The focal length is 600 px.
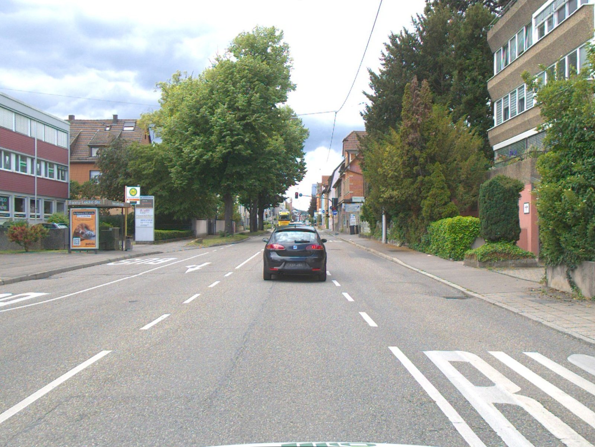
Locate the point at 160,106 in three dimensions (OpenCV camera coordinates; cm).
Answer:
(-1456, -1184, 6373)

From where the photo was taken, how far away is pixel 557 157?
40.1 ft

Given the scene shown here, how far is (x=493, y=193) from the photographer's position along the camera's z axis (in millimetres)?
19885

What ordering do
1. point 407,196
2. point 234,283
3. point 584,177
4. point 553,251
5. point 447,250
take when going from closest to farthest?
1. point 584,177
2. point 553,251
3. point 234,283
4. point 447,250
5. point 407,196

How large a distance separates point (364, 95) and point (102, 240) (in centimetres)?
1730

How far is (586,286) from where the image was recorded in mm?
12121

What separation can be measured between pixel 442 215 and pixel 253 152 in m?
27.3

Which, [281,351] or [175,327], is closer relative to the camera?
[281,351]

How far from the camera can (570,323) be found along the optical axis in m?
9.31

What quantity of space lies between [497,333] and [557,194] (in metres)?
4.88

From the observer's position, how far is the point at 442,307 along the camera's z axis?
11.4 metres

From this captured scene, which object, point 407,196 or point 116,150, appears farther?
point 116,150

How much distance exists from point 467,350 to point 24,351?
213 inches

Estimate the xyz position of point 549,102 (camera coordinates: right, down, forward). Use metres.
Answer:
(4.92, -2.25, 11.72)

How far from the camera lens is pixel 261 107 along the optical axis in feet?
160

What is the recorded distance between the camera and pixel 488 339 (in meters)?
8.10

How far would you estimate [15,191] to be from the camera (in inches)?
1826

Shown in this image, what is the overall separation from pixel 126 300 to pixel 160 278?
19.4 ft

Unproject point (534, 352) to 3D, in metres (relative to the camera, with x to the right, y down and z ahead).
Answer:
(2.84, 1.47, 7.22)

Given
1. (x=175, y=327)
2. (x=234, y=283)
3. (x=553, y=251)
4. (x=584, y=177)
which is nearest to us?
(x=175, y=327)

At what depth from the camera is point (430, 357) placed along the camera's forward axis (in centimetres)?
687

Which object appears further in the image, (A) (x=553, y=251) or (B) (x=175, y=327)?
(A) (x=553, y=251)

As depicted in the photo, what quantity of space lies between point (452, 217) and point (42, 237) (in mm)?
20687
